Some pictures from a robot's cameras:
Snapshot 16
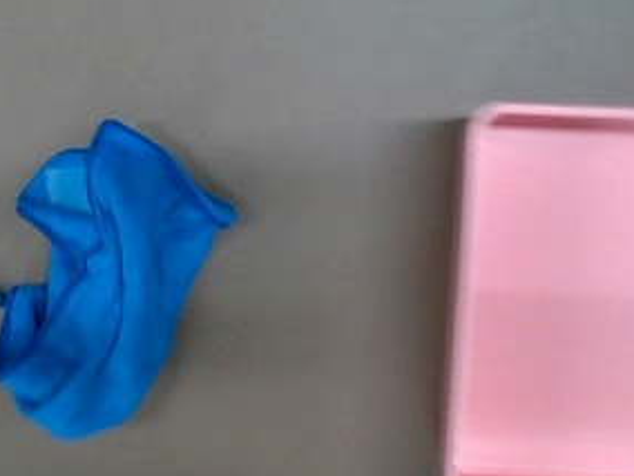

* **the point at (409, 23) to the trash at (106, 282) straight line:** 0.231 m.
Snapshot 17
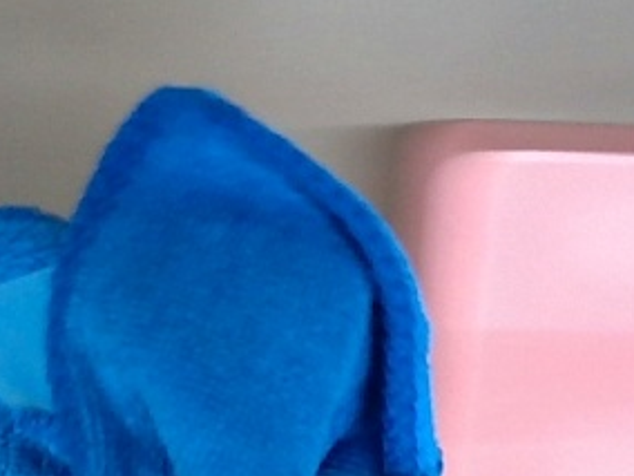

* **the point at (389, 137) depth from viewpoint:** 0.392 m.
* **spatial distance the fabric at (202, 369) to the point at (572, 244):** 0.302 m.
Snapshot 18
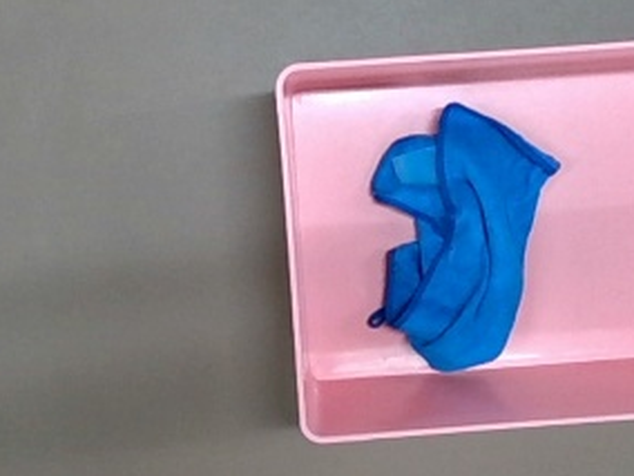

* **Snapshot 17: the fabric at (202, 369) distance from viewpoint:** 0.150 m.
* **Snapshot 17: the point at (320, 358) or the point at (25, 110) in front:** The point at (320, 358).
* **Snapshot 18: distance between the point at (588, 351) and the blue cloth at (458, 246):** 0.141 m.
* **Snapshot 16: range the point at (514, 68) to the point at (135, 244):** 0.240 m.
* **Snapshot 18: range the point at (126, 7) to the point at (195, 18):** 0.050 m.
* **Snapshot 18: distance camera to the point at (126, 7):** 0.612 m.
